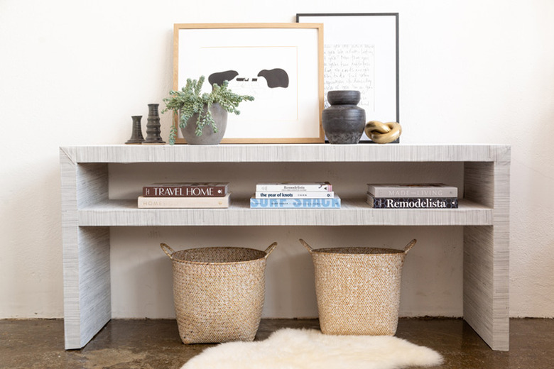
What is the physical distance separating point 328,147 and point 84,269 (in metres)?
1.08

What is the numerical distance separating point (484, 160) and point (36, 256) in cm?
201

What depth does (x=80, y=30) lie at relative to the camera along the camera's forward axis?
7.82 ft

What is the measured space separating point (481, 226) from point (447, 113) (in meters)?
0.56

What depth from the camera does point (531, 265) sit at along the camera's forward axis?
7.89 ft

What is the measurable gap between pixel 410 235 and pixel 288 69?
945 millimetres

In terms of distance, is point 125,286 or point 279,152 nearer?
point 279,152

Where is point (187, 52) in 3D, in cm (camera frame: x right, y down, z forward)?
(-40, -59, 234)

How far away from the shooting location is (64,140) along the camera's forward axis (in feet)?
7.91

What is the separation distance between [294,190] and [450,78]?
932 millimetres

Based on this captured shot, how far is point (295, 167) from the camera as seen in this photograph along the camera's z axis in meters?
2.43

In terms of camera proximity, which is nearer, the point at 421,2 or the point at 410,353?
the point at 410,353

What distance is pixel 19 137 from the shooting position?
7.91 feet

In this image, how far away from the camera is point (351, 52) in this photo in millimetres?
2354

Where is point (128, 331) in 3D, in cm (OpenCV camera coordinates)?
(-64, 64, 227)

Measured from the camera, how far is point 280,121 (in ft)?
7.71

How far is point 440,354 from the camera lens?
195 cm

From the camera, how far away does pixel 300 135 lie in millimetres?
2346

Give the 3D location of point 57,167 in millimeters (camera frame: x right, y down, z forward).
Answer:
(-1019, -81, 2432)

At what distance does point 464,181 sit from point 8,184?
210 centimetres

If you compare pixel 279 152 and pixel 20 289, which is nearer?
pixel 279 152
